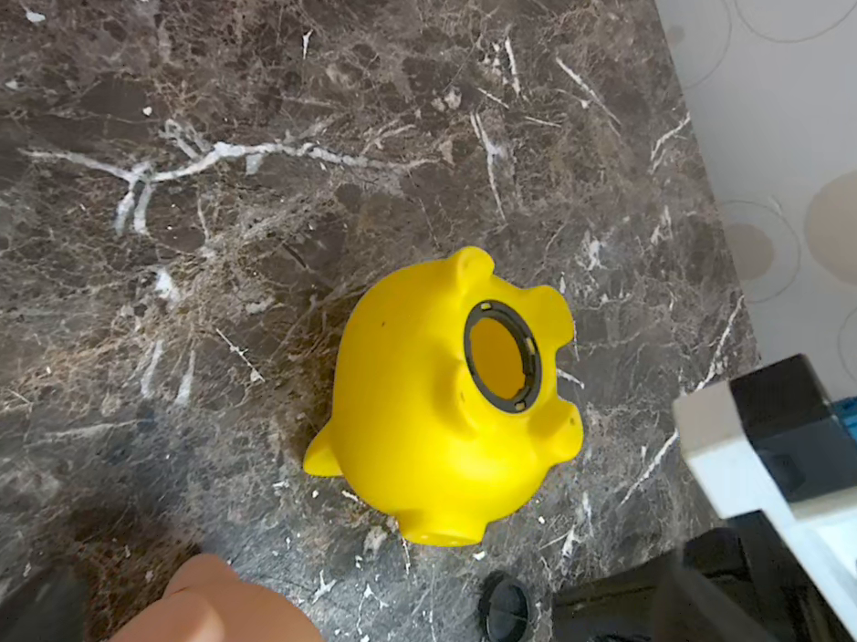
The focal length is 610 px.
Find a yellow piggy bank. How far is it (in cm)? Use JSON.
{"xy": [449, 429], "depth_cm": 23.6}
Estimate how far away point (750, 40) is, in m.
0.592
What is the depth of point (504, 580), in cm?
36.2
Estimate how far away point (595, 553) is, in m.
0.419
